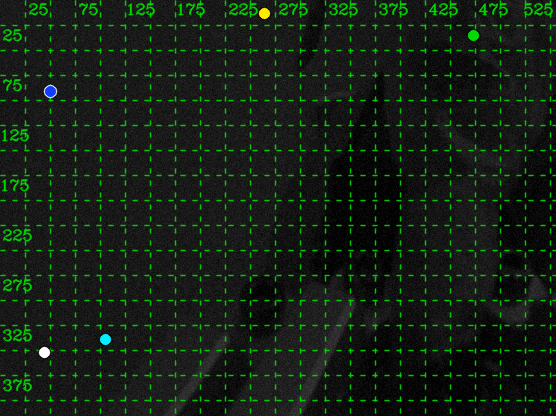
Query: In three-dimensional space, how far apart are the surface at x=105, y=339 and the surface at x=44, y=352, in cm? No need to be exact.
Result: approximately 4 cm
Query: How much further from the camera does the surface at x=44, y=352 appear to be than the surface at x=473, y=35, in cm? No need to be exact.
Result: approximately 37 cm
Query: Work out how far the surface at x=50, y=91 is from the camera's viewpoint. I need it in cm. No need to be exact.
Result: approximately 53 cm
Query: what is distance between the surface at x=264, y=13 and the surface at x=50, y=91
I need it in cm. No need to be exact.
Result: approximately 25 cm
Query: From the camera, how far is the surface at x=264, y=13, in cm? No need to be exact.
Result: approximately 63 cm
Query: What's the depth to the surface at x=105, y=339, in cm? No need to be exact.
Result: approximately 47 cm
